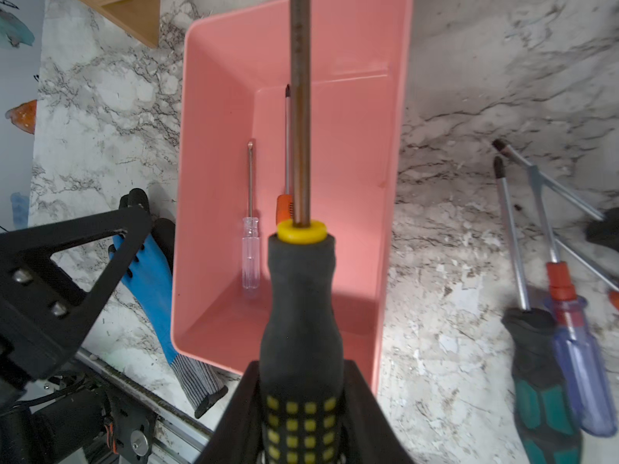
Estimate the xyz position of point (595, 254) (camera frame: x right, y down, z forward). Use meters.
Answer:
(0.190, 0.014, 0.185)

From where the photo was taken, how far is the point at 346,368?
0.296 feet

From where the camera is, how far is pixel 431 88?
0.210 meters

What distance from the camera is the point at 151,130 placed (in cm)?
30.2

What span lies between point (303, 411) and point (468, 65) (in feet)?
0.793

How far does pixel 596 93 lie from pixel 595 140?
2.9 centimetres

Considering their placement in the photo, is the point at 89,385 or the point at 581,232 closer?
the point at 581,232

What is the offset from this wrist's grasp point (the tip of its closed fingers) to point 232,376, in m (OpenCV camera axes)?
(-0.079, 0.096, 0.182)

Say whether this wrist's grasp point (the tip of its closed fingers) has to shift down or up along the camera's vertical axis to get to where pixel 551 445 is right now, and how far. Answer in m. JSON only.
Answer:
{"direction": "down", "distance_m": 0.072}

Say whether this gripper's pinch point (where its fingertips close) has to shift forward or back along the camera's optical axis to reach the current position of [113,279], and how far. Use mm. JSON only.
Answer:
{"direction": "forward", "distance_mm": 40}

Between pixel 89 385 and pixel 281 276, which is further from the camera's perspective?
pixel 89 385

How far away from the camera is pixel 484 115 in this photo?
0.658 ft

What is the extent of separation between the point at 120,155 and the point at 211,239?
0.212 metres

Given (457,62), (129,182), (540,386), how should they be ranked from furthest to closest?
(129,182)
(457,62)
(540,386)

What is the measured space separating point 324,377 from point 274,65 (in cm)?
22.4

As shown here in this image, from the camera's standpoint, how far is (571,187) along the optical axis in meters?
0.187

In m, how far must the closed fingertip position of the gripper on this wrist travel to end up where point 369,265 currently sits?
0.146

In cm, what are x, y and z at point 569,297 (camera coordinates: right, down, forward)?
(16.5, 3.9, 17.6)

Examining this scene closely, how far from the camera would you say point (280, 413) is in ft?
0.229

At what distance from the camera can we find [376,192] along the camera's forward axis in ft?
0.731

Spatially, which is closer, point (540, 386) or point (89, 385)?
point (540, 386)

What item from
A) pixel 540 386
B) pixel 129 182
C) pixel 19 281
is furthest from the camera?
pixel 129 182

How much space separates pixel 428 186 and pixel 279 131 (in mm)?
140

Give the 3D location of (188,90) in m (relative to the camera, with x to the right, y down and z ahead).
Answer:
(-0.089, -0.097, 0.185)

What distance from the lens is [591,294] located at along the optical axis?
0.186 m

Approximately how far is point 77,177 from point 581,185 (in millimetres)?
539

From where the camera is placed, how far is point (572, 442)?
0.547ft
